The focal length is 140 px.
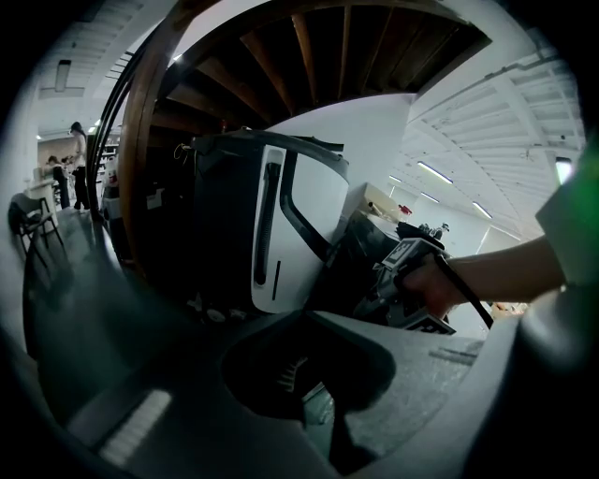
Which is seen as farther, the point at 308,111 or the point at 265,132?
the point at 308,111

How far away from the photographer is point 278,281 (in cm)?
63.1

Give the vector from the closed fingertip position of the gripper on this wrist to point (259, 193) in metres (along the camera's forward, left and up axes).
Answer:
(0.361, 0.150, 0.224)

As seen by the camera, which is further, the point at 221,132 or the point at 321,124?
the point at 321,124

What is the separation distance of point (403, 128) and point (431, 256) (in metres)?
2.04

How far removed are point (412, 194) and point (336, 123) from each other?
5101mm

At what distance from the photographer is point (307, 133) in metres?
1.41

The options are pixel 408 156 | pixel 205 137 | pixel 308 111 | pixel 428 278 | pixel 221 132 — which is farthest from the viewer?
pixel 408 156

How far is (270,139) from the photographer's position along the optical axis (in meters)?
0.41

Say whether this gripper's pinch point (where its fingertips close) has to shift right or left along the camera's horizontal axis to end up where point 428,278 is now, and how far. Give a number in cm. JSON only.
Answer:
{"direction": "right", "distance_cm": 16.4}

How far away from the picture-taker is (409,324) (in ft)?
0.38

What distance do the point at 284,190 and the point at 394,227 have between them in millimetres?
559

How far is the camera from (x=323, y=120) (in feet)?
4.30

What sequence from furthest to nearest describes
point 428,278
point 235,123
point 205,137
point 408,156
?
1. point 408,156
2. point 235,123
3. point 205,137
4. point 428,278

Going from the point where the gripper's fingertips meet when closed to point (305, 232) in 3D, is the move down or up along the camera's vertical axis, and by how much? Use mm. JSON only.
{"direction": "up", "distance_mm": 90}

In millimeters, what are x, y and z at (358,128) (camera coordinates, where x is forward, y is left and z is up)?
(1298, -675, 1304)

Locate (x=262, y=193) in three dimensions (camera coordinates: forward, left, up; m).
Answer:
(0.474, 0.133, 0.171)

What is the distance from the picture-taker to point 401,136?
125.7 cm

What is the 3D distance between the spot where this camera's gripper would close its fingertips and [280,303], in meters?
0.66

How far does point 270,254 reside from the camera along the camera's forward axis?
0.57m

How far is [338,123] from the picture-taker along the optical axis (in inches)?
51.29

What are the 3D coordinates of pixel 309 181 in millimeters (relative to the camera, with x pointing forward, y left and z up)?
(475, -32, 211)

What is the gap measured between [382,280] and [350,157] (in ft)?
5.61

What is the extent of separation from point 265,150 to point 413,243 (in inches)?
18.98

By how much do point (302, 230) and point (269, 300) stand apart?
406 mm

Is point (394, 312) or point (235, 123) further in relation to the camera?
point (235, 123)

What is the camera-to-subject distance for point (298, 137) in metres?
0.51
